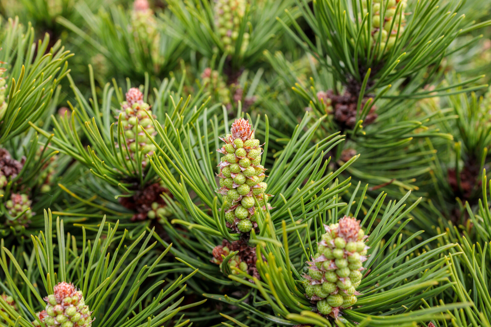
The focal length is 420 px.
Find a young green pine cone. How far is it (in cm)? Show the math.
Pixel: (242, 177)
Edges: (240, 118), (244, 232)
Size in the image = √((244 - 240)² + (232 - 118)²) = 114 px
Real size ≈ 4.0 cm
Distance from the camera = focal length · real size / size in the image = 420 · 4.0 / 114 = 14.7 cm
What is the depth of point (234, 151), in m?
0.146
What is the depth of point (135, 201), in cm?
19.2
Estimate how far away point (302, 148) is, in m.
0.153
